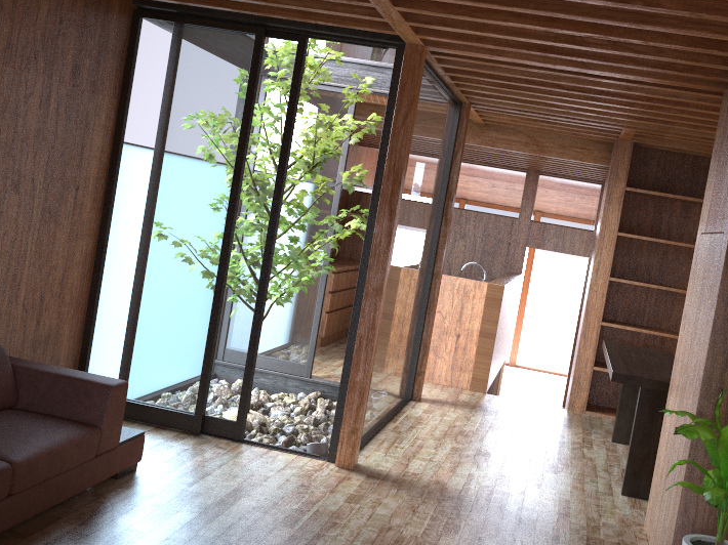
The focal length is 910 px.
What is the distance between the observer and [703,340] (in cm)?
380

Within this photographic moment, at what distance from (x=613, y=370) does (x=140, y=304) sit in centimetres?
271

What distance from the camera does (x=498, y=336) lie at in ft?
26.3

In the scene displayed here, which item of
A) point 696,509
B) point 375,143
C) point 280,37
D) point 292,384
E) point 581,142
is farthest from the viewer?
point 375,143

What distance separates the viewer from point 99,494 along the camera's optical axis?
4.03 m

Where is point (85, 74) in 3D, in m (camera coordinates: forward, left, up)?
(4.80, 1.43, 1.02)

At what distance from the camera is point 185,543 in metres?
3.63

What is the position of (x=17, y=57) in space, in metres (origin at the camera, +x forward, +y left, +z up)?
(4.25, 1.57, 0.98)

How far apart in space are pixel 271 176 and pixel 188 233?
0.56m

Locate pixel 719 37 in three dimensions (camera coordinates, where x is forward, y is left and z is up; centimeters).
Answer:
(342, -138, 91)

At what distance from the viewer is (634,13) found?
3.46m

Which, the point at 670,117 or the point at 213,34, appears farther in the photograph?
the point at 670,117

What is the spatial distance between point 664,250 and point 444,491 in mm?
3835

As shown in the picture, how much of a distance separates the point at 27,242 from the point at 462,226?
20.4 feet

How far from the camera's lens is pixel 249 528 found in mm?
3886

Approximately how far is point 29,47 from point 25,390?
1.57 m

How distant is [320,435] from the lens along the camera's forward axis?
5932 mm

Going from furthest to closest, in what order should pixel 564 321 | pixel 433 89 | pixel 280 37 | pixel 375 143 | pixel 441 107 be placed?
pixel 564 321
pixel 375 143
pixel 441 107
pixel 433 89
pixel 280 37

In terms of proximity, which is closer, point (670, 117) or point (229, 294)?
point (229, 294)

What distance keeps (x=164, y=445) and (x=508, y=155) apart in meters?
4.83

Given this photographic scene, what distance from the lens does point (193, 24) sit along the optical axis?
5064mm

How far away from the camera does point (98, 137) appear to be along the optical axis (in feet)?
16.5

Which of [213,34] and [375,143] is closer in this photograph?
[213,34]
